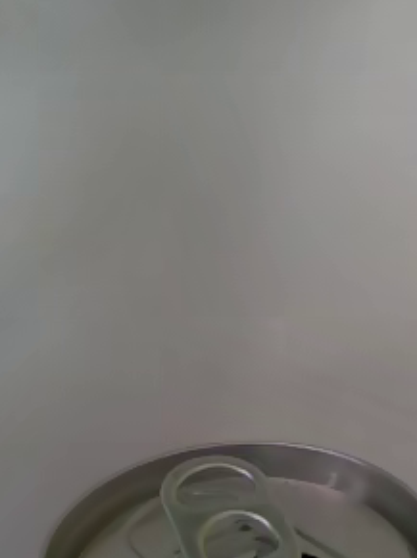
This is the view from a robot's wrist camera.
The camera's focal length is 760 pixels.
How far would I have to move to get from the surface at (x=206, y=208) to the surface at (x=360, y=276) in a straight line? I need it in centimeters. 3.6 cm
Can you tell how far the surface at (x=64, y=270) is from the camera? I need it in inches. 5.7 in
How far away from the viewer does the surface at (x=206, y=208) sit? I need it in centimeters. 15.2 cm
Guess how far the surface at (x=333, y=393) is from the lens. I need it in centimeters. 16.0 cm
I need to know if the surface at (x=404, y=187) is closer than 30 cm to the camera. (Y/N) Y
